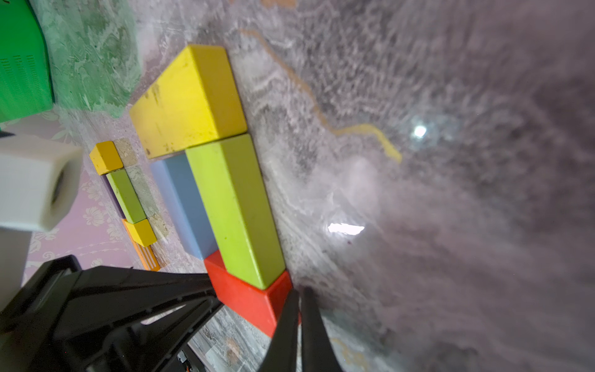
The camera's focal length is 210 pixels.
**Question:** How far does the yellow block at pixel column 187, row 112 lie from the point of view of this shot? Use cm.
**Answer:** 8.0 cm

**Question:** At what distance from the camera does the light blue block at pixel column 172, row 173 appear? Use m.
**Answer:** 0.117 m

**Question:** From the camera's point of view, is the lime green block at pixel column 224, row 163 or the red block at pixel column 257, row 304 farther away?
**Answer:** the red block

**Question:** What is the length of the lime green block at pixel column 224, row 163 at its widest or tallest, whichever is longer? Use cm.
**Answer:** 6.0 cm

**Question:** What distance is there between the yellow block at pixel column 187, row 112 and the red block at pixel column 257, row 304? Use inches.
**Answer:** 3.3 in

